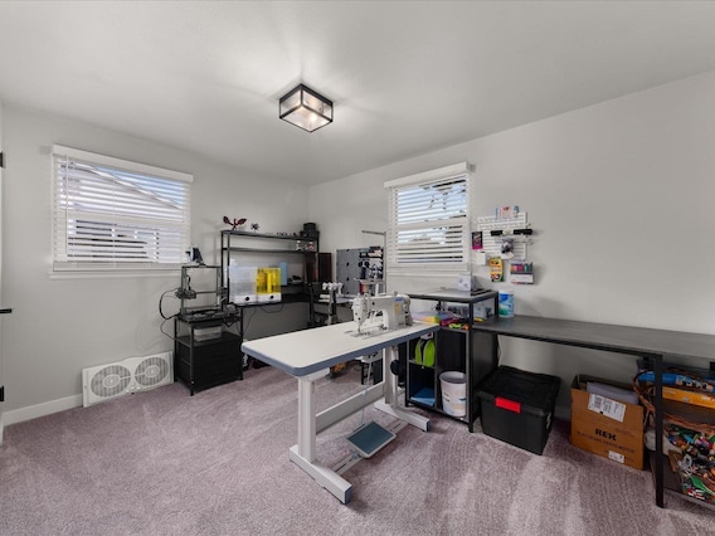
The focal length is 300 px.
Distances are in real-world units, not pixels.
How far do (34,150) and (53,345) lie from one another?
5.42 ft

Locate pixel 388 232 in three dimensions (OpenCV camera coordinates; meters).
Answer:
(0.40, -0.45, 3.69)

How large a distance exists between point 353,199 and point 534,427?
320cm

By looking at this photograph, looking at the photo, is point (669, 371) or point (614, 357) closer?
point (669, 371)

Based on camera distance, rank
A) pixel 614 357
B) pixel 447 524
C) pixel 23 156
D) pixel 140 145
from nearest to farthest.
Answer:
pixel 447 524, pixel 614 357, pixel 23 156, pixel 140 145

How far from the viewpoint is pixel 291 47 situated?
1.76m

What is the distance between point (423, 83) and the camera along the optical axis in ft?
6.78

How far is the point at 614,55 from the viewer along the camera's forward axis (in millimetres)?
1726

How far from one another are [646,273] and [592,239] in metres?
0.42

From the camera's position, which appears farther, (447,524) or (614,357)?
(614,357)

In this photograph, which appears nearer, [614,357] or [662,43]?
[662,43]

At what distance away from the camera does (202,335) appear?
322cm

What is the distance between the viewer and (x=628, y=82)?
1972 mm

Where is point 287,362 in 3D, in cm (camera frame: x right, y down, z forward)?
(-32, 45, 143)

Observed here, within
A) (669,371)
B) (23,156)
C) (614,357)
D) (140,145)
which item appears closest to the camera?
(669,371)

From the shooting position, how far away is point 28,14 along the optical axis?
1.63m

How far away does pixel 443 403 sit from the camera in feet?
7.94

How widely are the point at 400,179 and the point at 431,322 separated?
1.85 metres

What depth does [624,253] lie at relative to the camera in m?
2.14

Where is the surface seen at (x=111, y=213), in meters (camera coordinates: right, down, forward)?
(-2.34, -0.53, 3.01)

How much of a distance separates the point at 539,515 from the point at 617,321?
1.53 meters

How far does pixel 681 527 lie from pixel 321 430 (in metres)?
1.93

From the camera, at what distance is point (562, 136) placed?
2413 mm
